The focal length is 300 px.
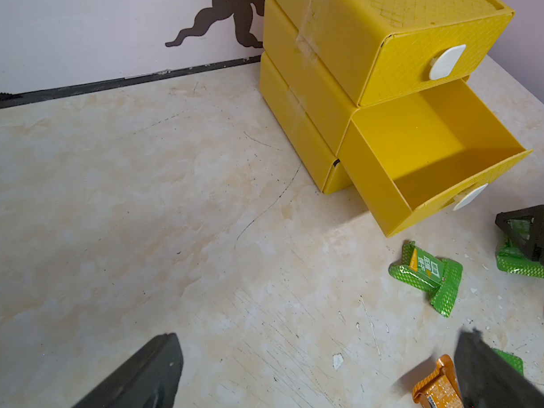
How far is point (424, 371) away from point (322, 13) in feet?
1.168

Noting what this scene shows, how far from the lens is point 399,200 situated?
25.4cm

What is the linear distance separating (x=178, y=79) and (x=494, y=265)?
1.727 feet

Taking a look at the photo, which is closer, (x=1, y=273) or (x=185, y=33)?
(x=1, y=273)

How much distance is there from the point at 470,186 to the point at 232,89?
36.7cm

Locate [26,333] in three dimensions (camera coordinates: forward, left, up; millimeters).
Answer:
(305, 214, -106)

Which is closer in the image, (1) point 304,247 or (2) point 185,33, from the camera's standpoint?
(1) point 304,247

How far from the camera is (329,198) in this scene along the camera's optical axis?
1.317 feet

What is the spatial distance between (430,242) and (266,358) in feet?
0.821

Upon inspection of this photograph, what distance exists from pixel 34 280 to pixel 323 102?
0.330 m

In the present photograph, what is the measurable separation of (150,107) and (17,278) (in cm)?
24.0

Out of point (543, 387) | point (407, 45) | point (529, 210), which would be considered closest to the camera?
point (407, 45)

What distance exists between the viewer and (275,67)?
0.394 m

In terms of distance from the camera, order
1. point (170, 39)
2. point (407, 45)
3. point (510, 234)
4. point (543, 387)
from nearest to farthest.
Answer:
point (407, 45) → point (543, 387) → point (510, 234) → point (170, 39)

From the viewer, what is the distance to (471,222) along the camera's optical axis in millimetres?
405

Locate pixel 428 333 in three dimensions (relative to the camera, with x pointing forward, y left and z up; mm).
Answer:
(328, -179, -137)

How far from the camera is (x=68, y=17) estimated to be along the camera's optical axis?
1.362 ft

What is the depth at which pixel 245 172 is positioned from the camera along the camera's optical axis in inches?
16.09

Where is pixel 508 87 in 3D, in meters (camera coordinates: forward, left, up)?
(0.583, -0.524, 0.242)

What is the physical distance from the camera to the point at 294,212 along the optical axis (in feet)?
1.266

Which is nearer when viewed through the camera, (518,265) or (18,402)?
(18,402)

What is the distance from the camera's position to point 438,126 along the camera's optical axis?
37.3 cm

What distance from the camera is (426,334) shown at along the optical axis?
12.88 inches
